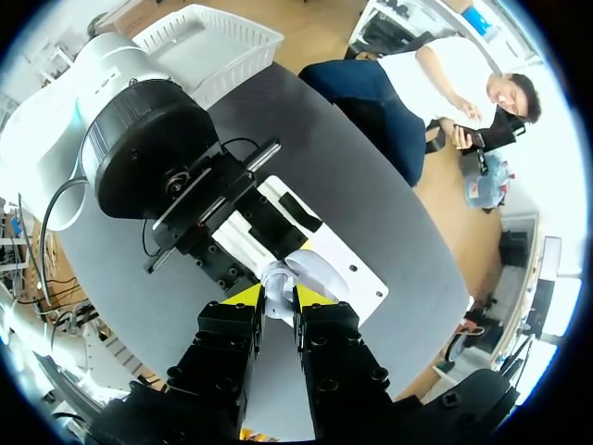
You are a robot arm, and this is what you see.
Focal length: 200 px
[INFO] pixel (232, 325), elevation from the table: 22.8 centimetres
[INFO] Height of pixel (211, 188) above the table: 18.2 centimetres
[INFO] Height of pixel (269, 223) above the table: 17.4 centimetres
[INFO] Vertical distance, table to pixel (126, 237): 0.0 centimetres
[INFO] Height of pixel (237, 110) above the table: 0.0 centimetres
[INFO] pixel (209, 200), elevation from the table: 18.2 centimetres
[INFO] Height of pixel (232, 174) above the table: 18.4 centimetres
